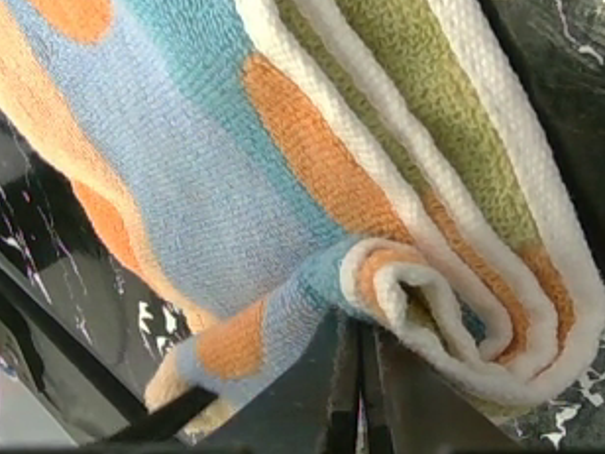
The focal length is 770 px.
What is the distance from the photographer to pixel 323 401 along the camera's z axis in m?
0.093

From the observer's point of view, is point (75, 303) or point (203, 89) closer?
point (203, 89)

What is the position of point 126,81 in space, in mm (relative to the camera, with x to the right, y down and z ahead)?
(-36, -30, 162)

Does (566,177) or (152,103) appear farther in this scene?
(152,103)

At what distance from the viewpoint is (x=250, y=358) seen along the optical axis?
166 millimetres

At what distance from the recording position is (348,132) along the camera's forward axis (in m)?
0.117

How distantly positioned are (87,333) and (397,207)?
27.1cm

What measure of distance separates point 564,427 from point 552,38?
7.6 cm

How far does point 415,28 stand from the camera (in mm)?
107

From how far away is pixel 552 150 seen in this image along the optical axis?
109mm

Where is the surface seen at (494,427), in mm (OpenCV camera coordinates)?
(22, 23, 86)

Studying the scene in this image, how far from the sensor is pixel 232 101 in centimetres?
13.4

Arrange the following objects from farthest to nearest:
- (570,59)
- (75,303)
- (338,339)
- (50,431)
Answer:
(50,431)
(75,303)
(338,339)
(570,59)

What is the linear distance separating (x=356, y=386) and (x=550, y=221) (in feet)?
0.120

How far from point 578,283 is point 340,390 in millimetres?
41

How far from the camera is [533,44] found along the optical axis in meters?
0.102

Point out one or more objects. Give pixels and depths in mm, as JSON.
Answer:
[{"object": "dotted towel", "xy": [109, 30], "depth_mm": 156}]

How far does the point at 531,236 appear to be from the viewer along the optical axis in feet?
0.368
